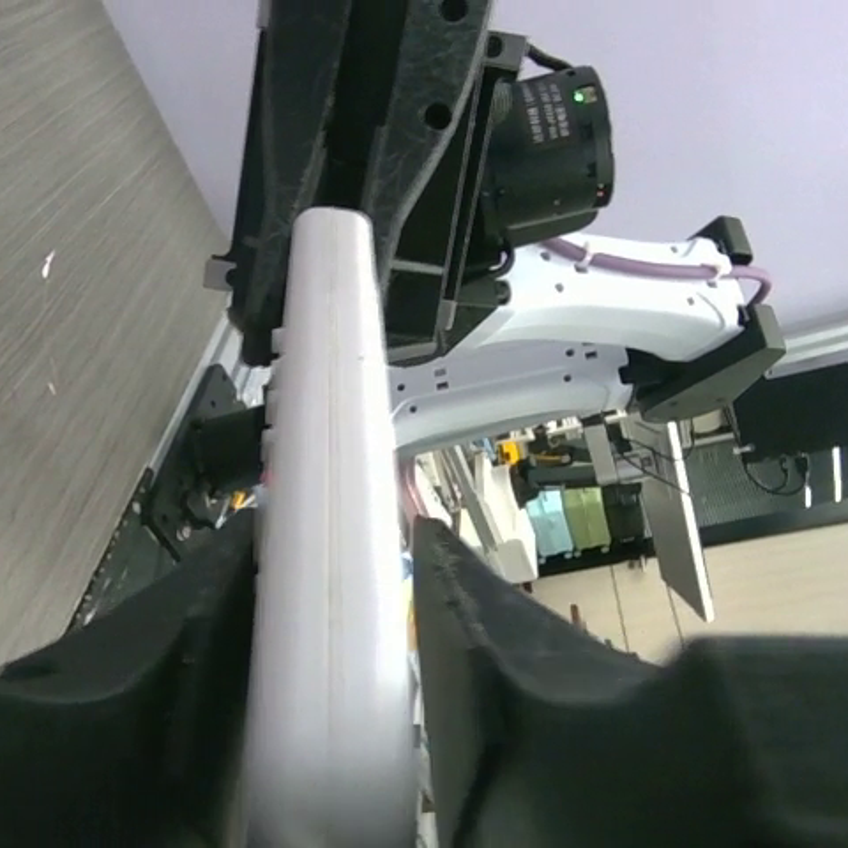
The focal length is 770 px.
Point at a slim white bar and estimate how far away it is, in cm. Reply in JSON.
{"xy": [331, 785], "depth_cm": 8.1}
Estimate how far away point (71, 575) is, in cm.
46.1
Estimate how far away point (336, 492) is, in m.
0.107
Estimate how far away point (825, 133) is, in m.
0.709
